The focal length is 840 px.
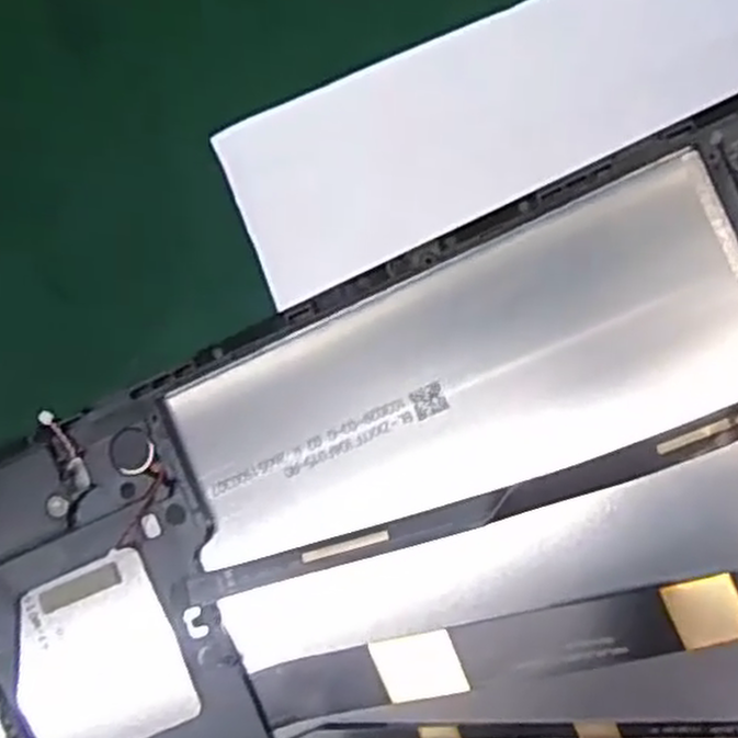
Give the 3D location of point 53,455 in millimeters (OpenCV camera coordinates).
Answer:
(-71, 21, 208)

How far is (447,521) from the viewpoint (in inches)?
6.99

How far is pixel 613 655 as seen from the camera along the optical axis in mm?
168

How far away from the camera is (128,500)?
20.3 centimetres

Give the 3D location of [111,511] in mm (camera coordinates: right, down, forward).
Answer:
(-58, 33, 204)

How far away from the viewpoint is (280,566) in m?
0.193

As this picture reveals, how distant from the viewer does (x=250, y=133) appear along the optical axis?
0.224 metres

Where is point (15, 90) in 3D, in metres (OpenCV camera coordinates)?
(-0.118, -0.094, 0.320)

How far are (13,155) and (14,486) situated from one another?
0.160 meters

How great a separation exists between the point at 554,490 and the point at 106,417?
0.104m

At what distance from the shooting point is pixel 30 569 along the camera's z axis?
0.687 feet

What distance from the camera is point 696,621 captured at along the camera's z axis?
0.541 feet

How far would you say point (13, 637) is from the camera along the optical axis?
0.694 feet

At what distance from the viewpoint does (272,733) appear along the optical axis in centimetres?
19.2
